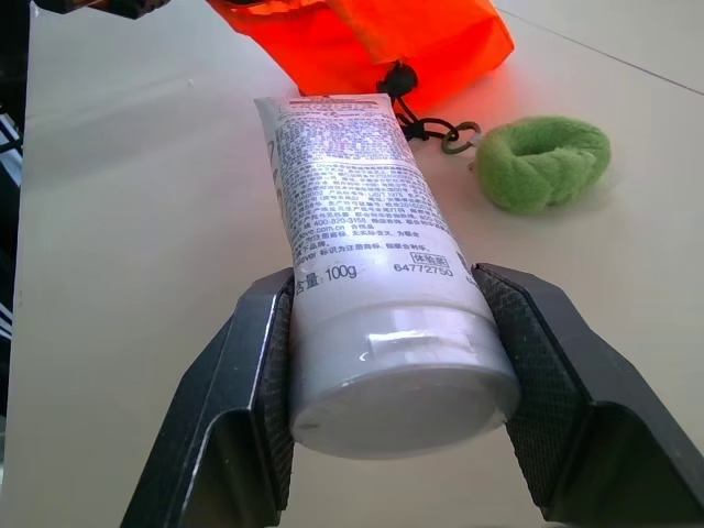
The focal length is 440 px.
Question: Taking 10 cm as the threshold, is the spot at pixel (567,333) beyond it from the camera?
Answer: nope

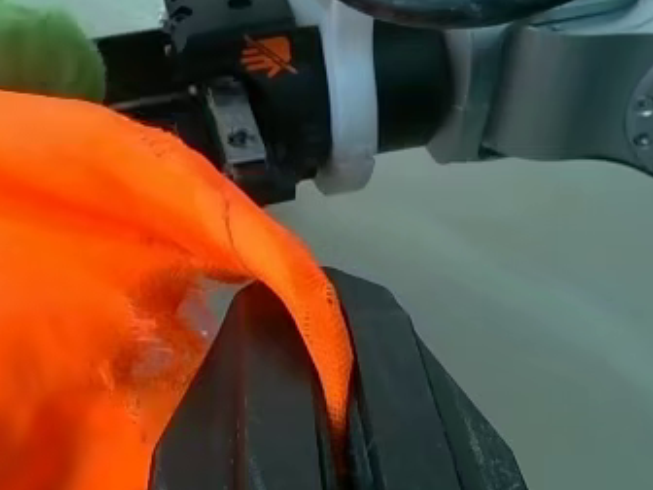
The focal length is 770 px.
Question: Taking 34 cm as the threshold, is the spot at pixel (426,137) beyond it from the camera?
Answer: nope

